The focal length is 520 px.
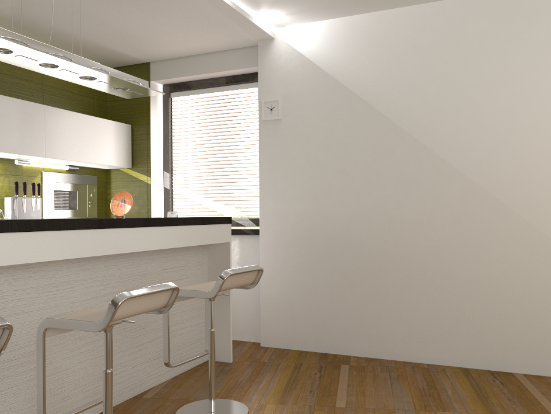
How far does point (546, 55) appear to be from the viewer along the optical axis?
11.8 ft

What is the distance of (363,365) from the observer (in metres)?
3.89

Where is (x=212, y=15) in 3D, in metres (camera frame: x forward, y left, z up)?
(3.96, 0.48, 1.45)

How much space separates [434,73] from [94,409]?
3.27 meters

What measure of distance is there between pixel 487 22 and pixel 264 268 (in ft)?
8.54

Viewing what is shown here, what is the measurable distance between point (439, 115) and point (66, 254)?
9.17 feet

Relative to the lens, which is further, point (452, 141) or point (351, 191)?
point (351, 191)

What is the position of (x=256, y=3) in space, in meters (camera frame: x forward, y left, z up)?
(3.94, 0.15, 1.54)

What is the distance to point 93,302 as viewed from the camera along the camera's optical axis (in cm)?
299

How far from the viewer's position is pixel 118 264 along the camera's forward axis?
10.5 feet

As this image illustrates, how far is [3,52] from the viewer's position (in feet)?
8.81

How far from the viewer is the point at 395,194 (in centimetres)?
404

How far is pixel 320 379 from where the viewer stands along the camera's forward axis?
3572 mm

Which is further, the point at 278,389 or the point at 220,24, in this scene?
the point at 220,24

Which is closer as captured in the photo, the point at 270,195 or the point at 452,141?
the point at 452,141

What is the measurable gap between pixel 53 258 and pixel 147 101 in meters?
2.99

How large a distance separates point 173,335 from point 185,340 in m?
0.16

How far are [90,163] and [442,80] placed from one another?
3.14m

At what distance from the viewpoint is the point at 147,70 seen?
17.0 feet

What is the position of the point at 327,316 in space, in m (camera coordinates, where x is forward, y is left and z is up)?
(4.25, -0.43, -0.91)

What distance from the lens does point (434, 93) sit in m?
3.92

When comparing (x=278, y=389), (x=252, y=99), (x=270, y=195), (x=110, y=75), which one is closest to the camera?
(x=110, y=75)

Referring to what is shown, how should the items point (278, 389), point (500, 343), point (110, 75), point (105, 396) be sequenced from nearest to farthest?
point (105, 396) → point (110, 75) → point (278, 389) → point (500, 343)
